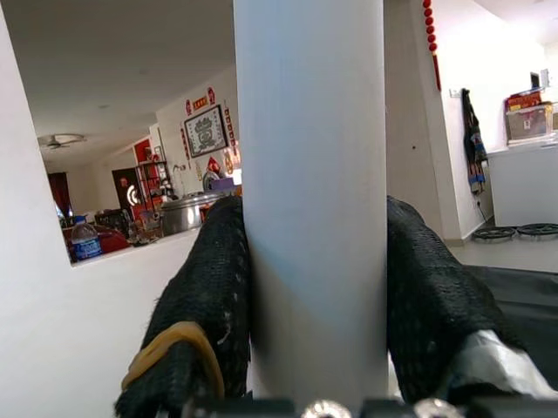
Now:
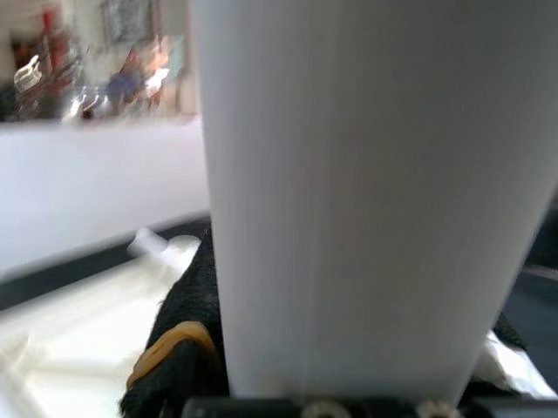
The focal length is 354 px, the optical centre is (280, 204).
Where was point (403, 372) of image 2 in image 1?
out of view
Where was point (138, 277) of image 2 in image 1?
out of view
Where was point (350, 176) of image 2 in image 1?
out of view
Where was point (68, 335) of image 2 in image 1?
out of view
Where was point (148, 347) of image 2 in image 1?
on the gripper
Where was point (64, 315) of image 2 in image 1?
out of view
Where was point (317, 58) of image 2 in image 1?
out of view
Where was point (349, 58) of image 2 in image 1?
out of view
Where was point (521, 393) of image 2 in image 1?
on the gripper
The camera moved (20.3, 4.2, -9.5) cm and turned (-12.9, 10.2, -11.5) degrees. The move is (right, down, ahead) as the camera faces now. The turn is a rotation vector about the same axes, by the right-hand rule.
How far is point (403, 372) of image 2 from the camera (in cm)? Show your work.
Same point in image 1: out of view, so can't triangulate
Depth ~ 6.2 cm
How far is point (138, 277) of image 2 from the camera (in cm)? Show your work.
Same point in image 1: out of view, so can't triangulate
Depth ~ 49.1 cm
